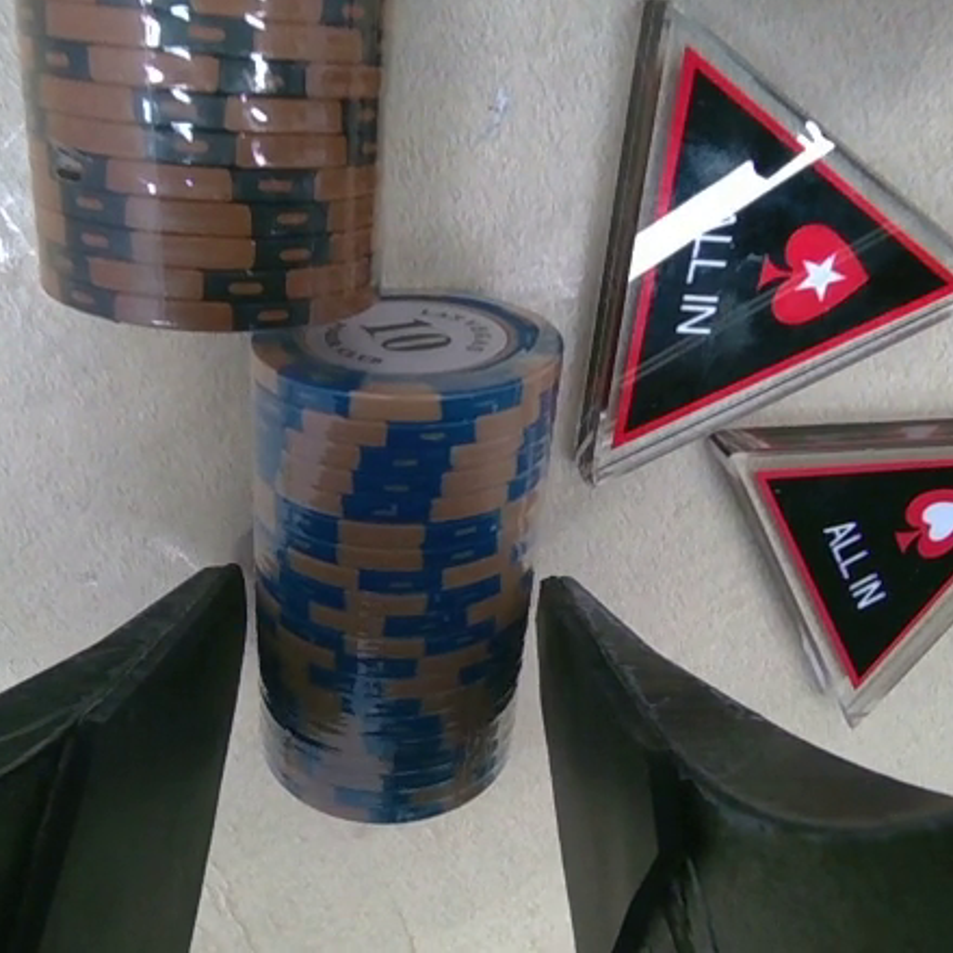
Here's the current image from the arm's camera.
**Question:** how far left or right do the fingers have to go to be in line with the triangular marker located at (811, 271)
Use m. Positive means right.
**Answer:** +0.063

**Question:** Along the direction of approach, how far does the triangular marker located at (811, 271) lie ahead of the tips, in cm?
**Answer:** 2.9

